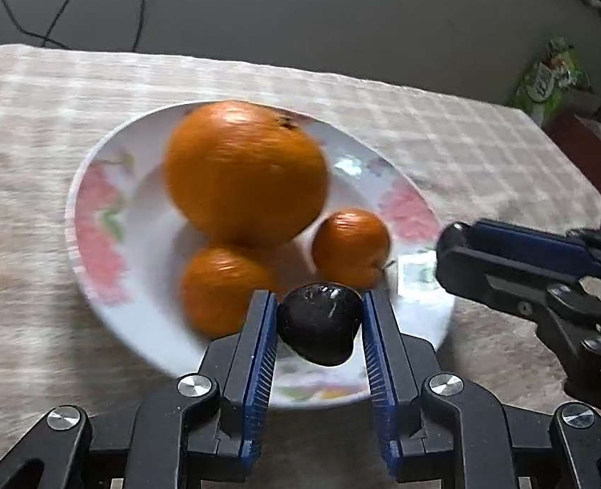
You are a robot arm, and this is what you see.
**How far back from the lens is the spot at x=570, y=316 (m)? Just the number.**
0.113

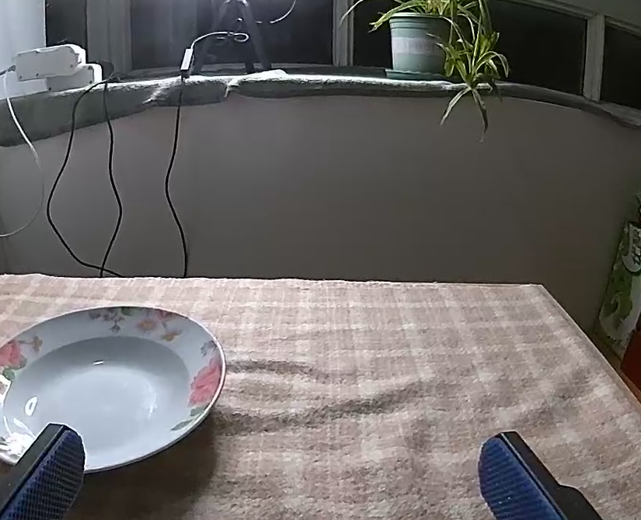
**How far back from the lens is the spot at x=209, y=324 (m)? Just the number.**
0.398

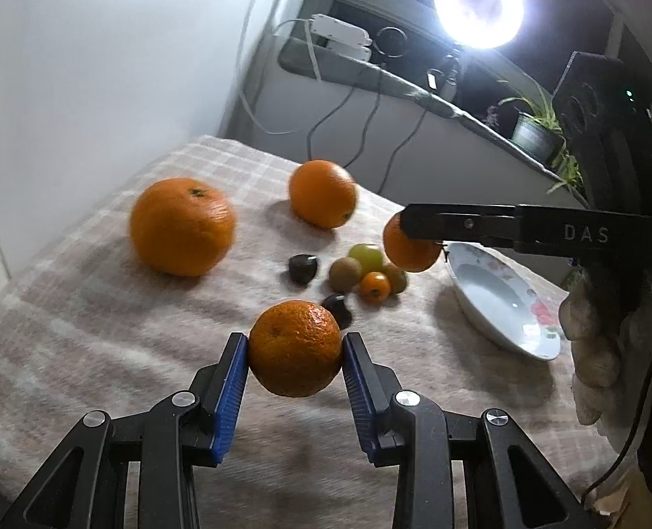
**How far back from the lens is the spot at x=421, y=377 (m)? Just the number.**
0.201

